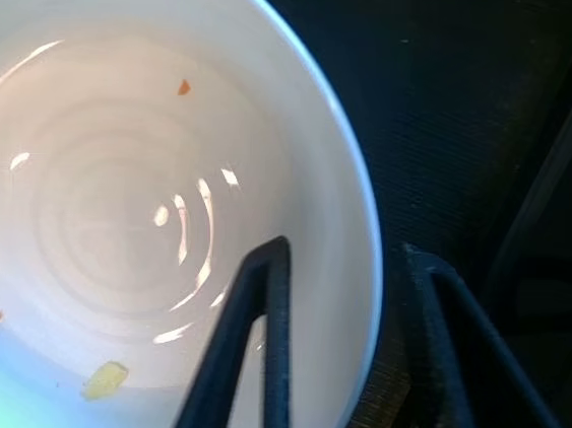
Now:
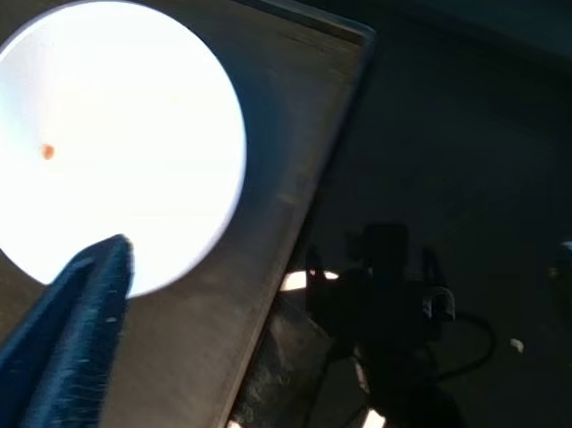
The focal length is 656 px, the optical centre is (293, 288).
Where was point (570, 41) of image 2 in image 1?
out of view
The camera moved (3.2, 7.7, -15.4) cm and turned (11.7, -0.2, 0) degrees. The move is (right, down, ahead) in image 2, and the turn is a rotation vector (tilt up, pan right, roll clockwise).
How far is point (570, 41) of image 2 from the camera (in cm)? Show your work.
Same point in image 1: out of view, so can't triangulate
Depth: about 29.4 cm
